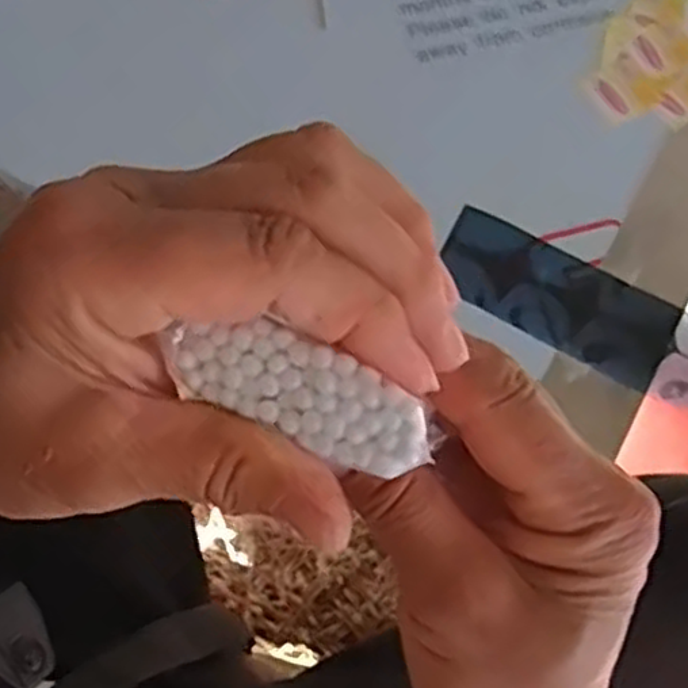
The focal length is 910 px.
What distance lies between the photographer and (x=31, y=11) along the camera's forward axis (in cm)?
61.3

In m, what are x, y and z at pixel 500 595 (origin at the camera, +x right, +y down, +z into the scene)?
(0.037, 0.060, 0.215)

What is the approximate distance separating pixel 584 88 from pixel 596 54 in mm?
26

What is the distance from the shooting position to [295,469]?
18.2 cm

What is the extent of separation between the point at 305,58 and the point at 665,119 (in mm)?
236

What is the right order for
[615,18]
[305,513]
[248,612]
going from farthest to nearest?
1. [248,612]
2. [615,18]
3. [305,513]

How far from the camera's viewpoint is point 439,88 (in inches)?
23.78

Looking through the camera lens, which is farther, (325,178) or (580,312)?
(580,312)

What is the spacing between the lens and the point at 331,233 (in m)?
0.19

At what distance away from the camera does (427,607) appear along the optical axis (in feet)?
0.72

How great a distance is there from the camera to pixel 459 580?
21.6cm

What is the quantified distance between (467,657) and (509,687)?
12 mm

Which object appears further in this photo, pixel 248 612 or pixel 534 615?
pixel 248 612

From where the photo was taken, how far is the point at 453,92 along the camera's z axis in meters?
0.60

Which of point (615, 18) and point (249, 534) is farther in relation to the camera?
point (249, 534)

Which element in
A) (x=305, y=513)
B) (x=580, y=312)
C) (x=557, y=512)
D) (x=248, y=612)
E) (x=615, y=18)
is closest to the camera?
(x=305, y=513)

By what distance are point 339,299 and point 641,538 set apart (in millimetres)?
95

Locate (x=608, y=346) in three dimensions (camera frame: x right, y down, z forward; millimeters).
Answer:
(157, 1, 543)

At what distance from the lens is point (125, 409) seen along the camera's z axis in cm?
18.4

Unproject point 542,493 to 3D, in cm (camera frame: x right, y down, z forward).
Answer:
(4.7, 3.5, 21.4)

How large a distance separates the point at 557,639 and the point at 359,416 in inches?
3.08

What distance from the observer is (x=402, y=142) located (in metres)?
0.60
